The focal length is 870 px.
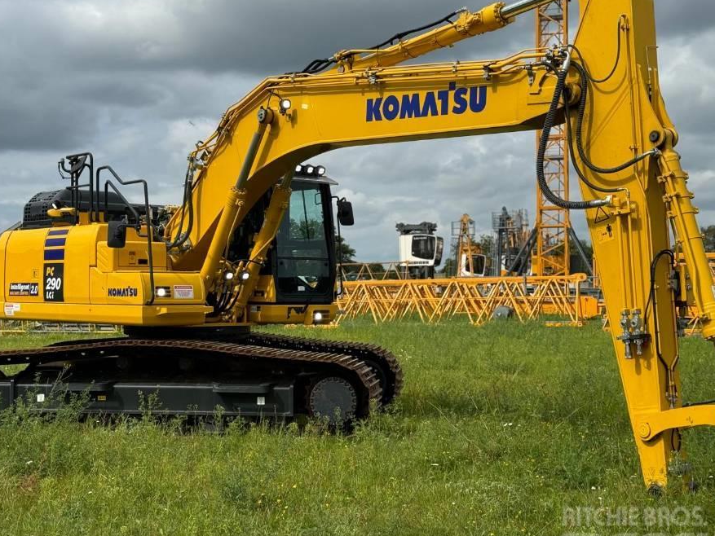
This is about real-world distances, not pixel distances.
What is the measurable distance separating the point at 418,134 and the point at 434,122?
8.5 inches

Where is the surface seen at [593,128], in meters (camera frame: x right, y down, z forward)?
(2.11, -1.25, 7.77)

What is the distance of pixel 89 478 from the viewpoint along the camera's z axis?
7.97m

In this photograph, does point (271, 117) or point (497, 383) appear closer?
point (271, 117)

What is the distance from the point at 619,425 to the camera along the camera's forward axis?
31.9 feet

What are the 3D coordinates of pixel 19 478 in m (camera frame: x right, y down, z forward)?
(-3.14, 1.96, 8.05)

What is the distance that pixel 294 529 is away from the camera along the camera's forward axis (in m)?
6.44

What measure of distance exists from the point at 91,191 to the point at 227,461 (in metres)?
4.34

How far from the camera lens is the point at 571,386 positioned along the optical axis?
12.4 m

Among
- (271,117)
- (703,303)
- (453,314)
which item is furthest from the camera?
(453,314)

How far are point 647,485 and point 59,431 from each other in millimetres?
5992

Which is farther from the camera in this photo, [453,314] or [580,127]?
[453,314]

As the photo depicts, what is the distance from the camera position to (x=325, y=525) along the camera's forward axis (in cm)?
637

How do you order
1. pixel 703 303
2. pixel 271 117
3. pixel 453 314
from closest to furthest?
pixel 703 303 → pixel 271 117 → pixel 453 314

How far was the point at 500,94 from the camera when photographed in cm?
843

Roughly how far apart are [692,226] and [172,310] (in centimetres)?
587

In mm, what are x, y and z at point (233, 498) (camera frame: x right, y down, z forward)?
(-1006, 1874, 7060)

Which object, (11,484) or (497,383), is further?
(497,383)

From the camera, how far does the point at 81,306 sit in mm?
10518

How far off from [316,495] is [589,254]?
222 ft

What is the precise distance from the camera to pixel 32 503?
731 centimetres

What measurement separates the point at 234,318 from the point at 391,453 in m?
3.41

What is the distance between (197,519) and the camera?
21.7ft
